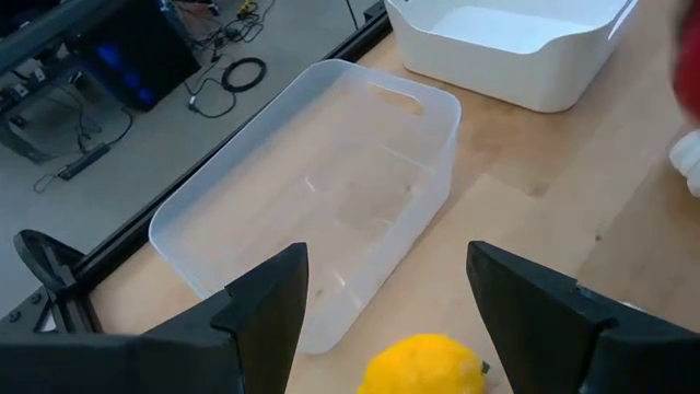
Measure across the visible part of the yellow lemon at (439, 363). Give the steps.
Actual size: about 6.0 cm
Endpoints: (370, 363), (483, 363)
Size in the image = 483 - 370 = 113 px
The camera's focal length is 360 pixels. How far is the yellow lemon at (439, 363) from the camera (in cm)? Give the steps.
Depth = focal length * actual size / size in the image = 360 * 6.0 / 113 = 19.1 cm
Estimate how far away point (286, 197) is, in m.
0.33
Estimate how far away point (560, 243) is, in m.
0.24
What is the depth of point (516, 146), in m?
0.29
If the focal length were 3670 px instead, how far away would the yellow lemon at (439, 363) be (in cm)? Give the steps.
Depth = focal length * actual size / size in the image = 3670 * 6.0 / 113 = 194.9 cm
